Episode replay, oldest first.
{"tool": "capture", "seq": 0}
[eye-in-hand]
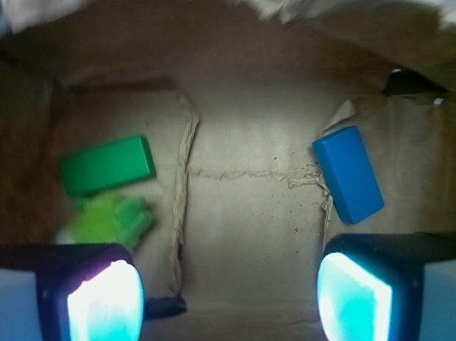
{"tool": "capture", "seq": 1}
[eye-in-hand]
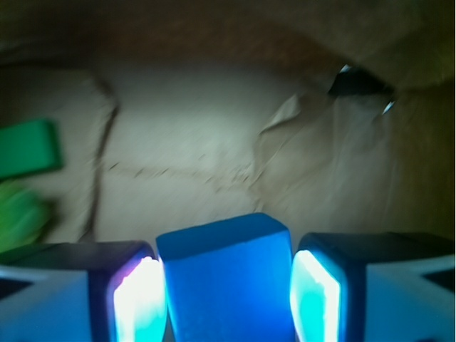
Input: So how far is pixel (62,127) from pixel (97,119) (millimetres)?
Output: They're about 23mm apart.
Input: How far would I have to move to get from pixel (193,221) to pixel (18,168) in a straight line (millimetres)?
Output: approx 113mm
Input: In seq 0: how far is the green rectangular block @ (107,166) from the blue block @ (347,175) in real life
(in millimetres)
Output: Around 167mm, point to point.
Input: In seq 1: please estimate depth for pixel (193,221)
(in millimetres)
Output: Its depth is about 153mm.
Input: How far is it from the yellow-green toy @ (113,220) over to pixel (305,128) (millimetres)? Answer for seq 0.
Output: The distance is about 149mm.
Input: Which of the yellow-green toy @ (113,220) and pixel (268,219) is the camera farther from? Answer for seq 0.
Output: Pixel (268,219) sits farther back.
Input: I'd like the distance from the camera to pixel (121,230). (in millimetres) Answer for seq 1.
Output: Maybe 149mm.
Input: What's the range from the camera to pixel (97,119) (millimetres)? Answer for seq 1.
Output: Pixel (97,119) sits about 147mm away.
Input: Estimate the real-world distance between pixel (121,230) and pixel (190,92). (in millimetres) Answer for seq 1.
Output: I'd say 99mm.
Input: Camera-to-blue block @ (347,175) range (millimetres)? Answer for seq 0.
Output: Around 166mm.
